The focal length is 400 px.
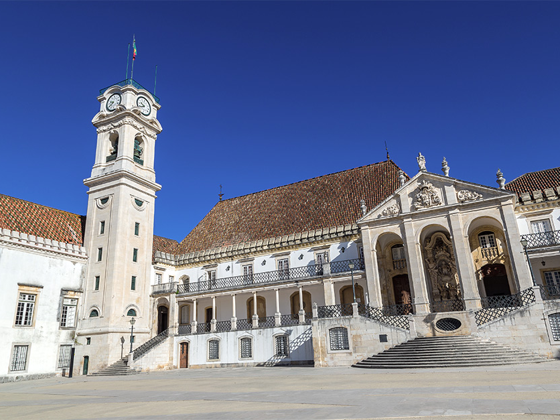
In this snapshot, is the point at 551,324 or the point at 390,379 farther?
the point at 551,324

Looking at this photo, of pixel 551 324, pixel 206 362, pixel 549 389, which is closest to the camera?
pixel 549 389

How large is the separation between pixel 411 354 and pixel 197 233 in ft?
81.5

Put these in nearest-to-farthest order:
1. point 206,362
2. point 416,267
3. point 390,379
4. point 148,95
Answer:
point 390,379, point 416,267, point 206,362, point 148,95

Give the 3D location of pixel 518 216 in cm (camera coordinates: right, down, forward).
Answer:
(1444, 41, 2430)

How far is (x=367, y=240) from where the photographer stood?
2486 centimetres

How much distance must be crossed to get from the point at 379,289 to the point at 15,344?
2239 centimetres

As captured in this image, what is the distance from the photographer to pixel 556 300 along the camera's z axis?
60.0 feet

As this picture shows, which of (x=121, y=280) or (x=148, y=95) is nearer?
(x=121, y=280)

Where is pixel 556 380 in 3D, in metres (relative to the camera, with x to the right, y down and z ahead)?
(7.35, 4.52, 10.67)

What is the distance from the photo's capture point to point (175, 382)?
55.8ft

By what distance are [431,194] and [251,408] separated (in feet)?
61.6

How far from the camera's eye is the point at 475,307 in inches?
816

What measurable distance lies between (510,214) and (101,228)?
2767 cm

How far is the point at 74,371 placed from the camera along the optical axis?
27.4 metres

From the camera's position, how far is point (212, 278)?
3298 centimetres

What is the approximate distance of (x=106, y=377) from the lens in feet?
79.3

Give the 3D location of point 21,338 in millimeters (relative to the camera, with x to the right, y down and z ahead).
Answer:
(-15999, 7949, 24709)

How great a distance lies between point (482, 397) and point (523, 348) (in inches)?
479

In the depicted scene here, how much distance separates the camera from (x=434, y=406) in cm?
756

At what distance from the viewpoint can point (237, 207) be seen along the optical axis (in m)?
39.2

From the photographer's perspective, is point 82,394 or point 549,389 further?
point 82,394

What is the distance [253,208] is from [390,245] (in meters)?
14.9
